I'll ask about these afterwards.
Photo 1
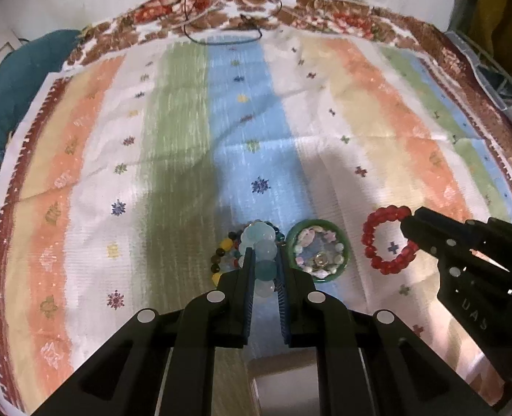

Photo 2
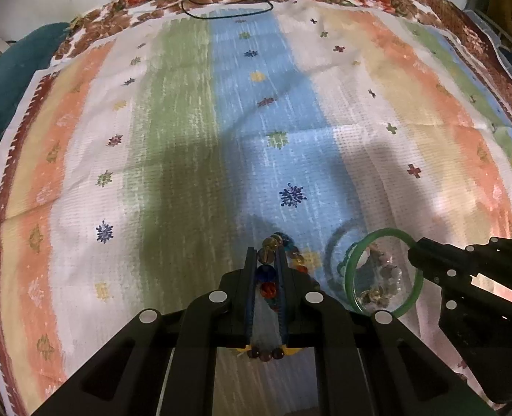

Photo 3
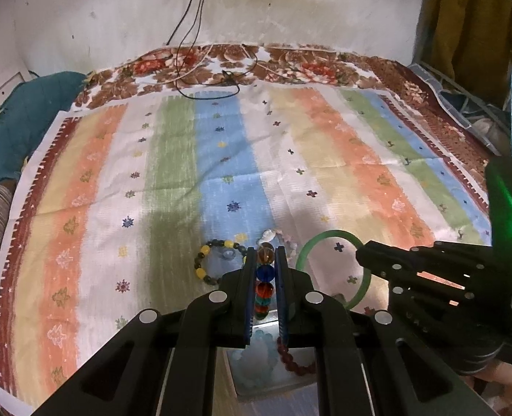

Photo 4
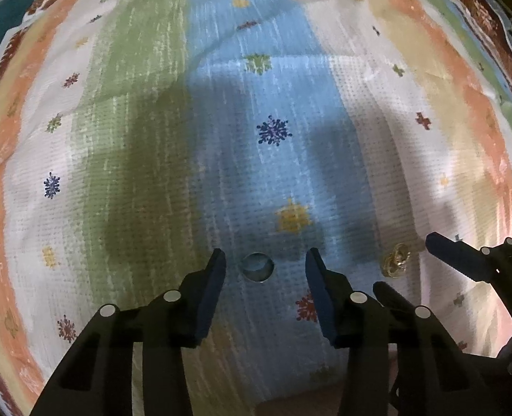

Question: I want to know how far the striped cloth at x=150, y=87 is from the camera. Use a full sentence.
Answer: From the viewpoint of this photo, the striped cloth at x=150, y=87 is 142 mm away.

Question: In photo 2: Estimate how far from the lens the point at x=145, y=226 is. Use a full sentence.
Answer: The point at x=145, y=226 is at a depth of 186 mm.

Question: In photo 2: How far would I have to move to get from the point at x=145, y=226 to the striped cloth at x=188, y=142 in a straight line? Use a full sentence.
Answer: The actual distance between the point at x=145, y=226 and the striped cloth at x=188, y=142 is close to 96 mm.

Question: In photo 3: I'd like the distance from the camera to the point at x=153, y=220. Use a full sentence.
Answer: Looking through the camera, the point at x=153, y=220 is about 342 mm away.

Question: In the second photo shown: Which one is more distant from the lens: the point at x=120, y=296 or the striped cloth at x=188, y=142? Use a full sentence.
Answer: Ranking the point at x=120, y=296 and the striped cloth at x=188, y=142 by depth, the farther comes out as the striped cloth at x=188, y=142.

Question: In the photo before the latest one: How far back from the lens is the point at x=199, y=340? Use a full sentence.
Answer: The image puts the point at x=199, y=340 at a depth of 55 mm.

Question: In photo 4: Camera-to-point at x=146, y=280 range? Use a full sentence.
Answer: The estimated depth of the point at x=146, y=280 from the camera is 123 mm.

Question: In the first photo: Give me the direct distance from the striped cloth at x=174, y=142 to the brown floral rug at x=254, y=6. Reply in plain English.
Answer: Straight-line distance, the striped cloth at x=174, y=142 to the brown floral rug at x=254, y=6: 601 mm.

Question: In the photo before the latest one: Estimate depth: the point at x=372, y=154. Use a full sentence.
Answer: Seen from the camera, the point at x=372, y=154 lies at a depth of 492 mm.

